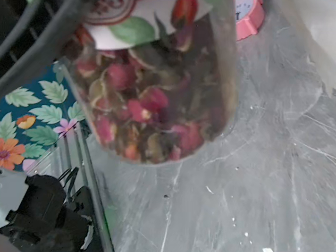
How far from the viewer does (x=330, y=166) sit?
0.408 meters

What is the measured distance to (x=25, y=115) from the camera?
0.808 metres

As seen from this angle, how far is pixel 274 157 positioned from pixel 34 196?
1.224ft

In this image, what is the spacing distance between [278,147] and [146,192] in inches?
9.59

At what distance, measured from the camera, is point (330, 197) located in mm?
390

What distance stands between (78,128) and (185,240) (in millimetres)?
452

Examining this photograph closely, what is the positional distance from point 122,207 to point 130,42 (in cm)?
54.4

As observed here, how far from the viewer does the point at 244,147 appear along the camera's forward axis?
0.508 metres

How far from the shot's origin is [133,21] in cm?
8.0

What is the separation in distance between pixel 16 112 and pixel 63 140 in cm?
12.7

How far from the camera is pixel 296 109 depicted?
1.586 ft

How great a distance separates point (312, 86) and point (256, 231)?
224 mm

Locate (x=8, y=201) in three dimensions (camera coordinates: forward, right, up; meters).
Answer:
(0.501, -0.219, -0.092)

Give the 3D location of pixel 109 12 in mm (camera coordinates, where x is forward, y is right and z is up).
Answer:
(79, -14, 27)

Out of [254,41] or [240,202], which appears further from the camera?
[254,41]

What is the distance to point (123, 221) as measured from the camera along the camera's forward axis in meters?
0.584

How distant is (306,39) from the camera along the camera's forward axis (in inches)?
6.00

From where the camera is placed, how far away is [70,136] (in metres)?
0.843

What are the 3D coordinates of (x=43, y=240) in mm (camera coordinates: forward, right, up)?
(97, -33, -28)
